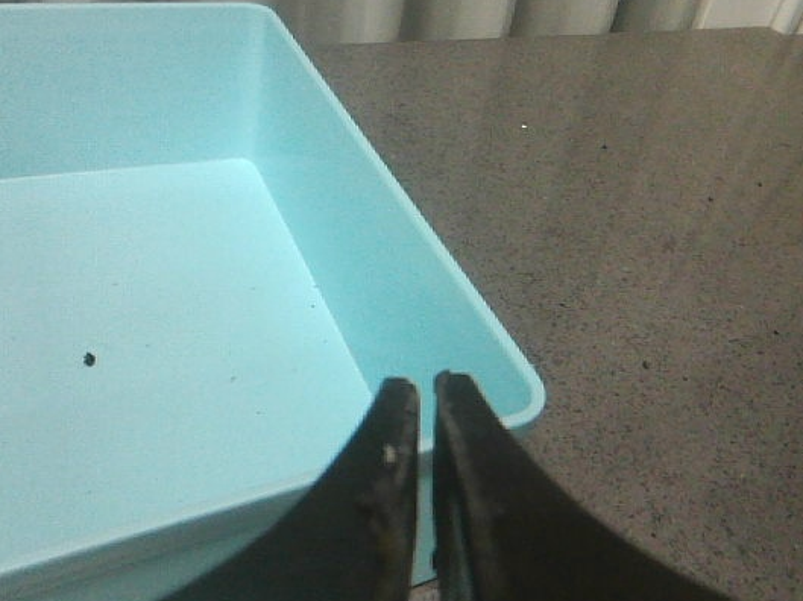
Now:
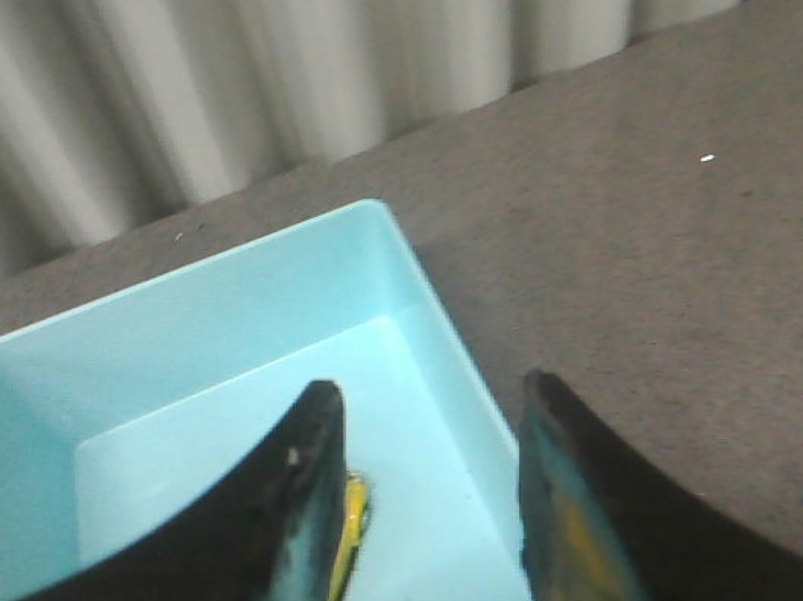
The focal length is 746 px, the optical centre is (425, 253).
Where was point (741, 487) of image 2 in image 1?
[586, 343]
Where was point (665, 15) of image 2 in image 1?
[542, 23]
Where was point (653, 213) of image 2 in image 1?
[521, 144]
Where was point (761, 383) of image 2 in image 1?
[608, 274]
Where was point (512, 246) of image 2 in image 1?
[384, 140]
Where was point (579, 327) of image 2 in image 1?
[443, 207]
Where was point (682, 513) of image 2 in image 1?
on the gripper
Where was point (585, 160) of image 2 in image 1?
[462, 97]
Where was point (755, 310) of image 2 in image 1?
[606, 224]
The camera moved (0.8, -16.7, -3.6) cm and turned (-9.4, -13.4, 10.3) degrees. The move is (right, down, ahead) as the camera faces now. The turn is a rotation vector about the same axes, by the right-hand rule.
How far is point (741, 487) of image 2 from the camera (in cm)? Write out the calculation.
Match in image 1: (586, 343)
Lens distortion: small
With the camera's turn undone = (586, 343) rotated by (9.4, 13.4, -10.3) degrees = (784, 173)
Shift in y = 173 - 487 = -314 px
Pixels from centre = 173 - 253 = -80 px
Depth = (focal length * move down - pixels from centre * move ahead) / shift = (746 * (-16.7) - (-80) * (-3.6)) / (-314) = (-12458.2 - 288) / (-314) = -12746.2 / (-314) = 40.6 cm
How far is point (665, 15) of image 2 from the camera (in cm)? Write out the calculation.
Match in image 1: (542, 23)
Lens distortion: small
With the camera's turn undone = (542, 23) rotated by (9.4, 13.4, -10.3) degrees = (684, -177)
Shift in y = -177 - 15 = -192 px
Pixels from centre = -177 - 253 = -430 px
Depth = (focal length * move down - pixels from centre * move ahead) / shift = (746 * (-16.7) - (-430) * (-3.6)) / (-192) = (-12458.2 - 1548) / (-192) = -14006.2 / (-192) = 72.9 cm
